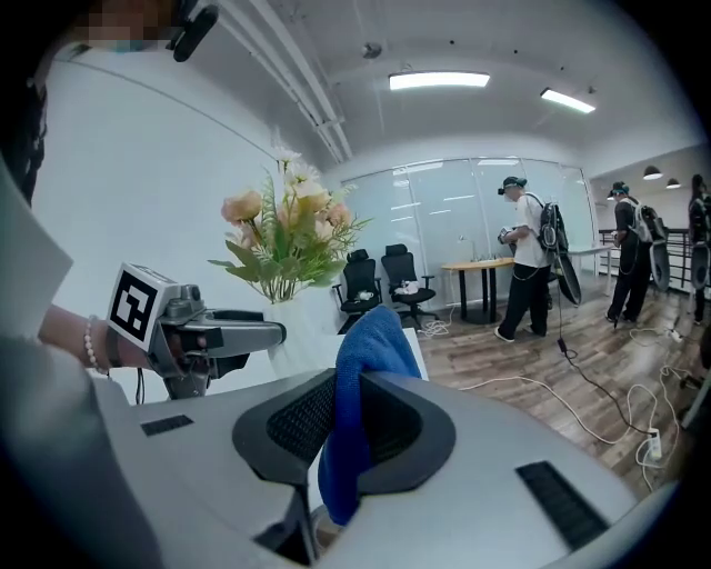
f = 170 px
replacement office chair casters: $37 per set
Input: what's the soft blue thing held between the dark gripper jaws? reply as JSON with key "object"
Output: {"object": "cloth"}
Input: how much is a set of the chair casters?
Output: $37 per set
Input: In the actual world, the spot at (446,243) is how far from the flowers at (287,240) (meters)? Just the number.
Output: 2.75
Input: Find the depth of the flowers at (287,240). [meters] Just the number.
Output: 0.16
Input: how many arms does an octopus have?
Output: An octopus has eight arms.
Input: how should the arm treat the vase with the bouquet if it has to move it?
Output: grip gently, keep it upright
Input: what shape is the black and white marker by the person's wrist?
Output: The marker is square.
